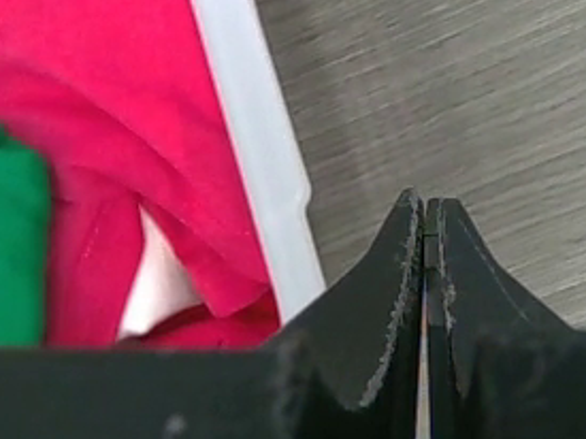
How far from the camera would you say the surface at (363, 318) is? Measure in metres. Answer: 0.092 m
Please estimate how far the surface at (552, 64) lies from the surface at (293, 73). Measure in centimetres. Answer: 10.4 cm
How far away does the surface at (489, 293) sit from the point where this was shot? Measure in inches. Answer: 3.8 in
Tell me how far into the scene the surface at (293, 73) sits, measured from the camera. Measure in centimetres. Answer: 33.8 cm
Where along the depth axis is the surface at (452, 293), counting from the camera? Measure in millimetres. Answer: 98 mm
